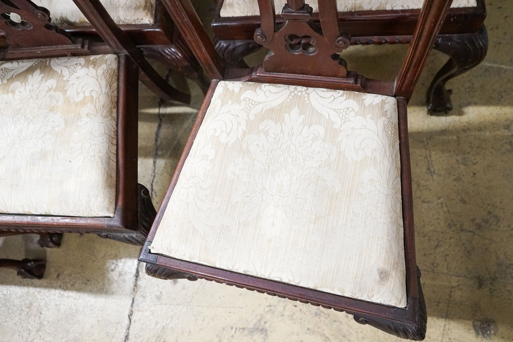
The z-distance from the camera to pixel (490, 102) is 1.4 m.
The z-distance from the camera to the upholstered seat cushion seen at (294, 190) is 1.0 m.
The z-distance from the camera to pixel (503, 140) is 1.4 m.
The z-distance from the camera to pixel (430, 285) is 1.3 m.
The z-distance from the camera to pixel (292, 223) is 1.0 m.
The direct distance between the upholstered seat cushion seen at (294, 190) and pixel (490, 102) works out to 0.8 m.
